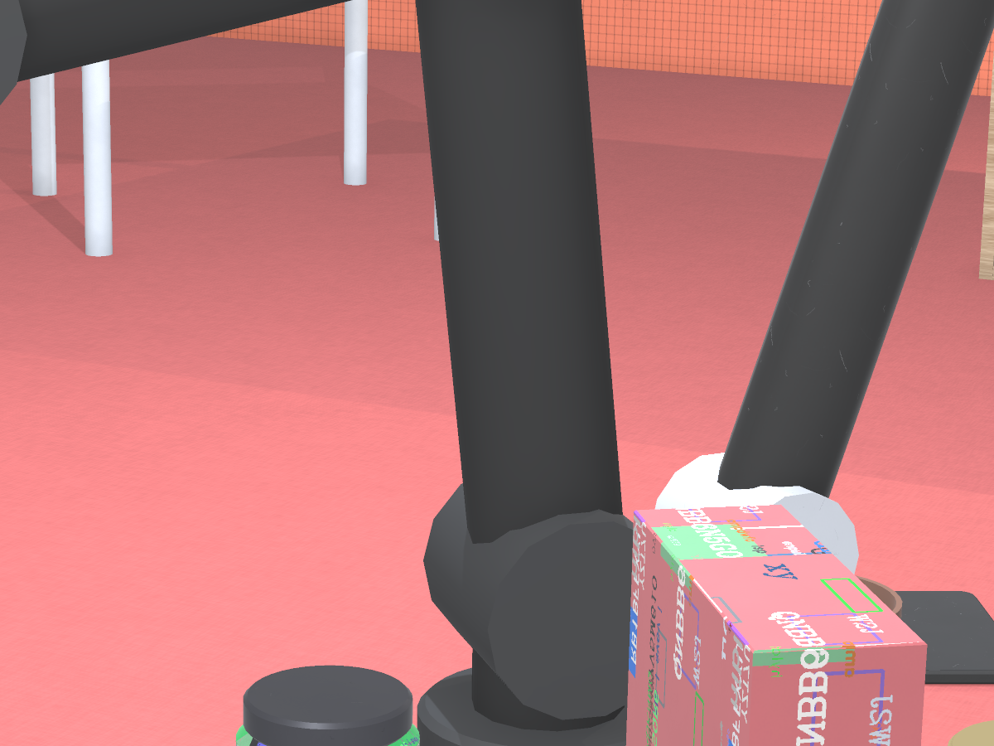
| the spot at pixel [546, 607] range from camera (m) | 1.22 |
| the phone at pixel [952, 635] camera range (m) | 1.48 |
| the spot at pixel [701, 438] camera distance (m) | 1.94 |
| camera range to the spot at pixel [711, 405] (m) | 2.04 |
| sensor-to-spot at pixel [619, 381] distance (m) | 2.11 |
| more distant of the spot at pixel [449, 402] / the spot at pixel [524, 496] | spot at pixel [449, 402] |
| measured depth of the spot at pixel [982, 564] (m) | 1.64 |
